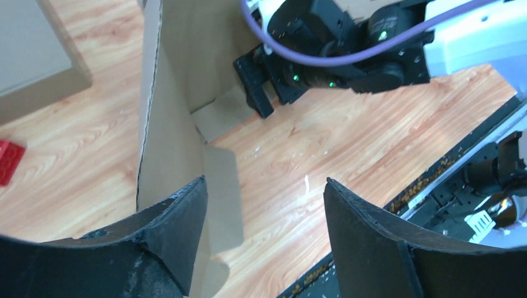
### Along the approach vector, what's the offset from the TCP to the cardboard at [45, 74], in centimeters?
25.7 centimeters

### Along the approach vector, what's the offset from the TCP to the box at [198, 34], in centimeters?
26.5 centimeters

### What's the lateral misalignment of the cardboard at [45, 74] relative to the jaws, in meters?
0.333 meters to the left

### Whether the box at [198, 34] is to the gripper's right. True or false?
False

